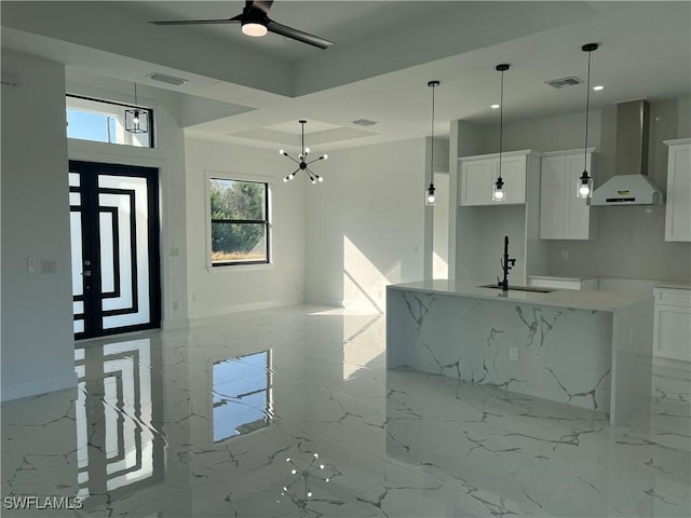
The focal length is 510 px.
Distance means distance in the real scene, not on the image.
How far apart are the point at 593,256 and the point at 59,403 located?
6.05 meters

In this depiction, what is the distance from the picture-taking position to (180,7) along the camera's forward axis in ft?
13.4

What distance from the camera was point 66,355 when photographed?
4.69 meters

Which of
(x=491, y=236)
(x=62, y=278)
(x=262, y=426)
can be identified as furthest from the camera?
(x=491, y=236)

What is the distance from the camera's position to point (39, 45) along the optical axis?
161 inches

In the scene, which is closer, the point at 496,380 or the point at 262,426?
the point at 262,426

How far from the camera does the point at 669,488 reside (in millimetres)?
2879

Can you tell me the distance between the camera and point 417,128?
291 inches

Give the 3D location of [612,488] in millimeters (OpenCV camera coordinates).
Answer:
(1517, 1302, 2867)

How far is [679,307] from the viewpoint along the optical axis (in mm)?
5172

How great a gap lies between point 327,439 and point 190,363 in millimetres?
2591

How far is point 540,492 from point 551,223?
166 inches

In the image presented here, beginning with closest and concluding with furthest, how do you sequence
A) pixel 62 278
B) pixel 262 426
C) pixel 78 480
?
pixel 78 480 → pixel 262 426 → pixel 62 278

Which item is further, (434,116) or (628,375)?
(434,116)

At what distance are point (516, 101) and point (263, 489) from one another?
491cm

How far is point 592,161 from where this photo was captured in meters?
6.08

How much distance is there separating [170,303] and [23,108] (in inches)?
142

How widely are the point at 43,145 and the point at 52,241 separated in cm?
85

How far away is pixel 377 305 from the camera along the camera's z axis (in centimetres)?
890

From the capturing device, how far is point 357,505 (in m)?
2.69

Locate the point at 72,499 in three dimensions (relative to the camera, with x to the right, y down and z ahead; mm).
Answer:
(-1501, 1323, 2781)

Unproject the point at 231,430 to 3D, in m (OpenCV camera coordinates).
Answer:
(-0.84, 1.26, 3.72)

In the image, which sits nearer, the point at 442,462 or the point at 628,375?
the point at 442,462
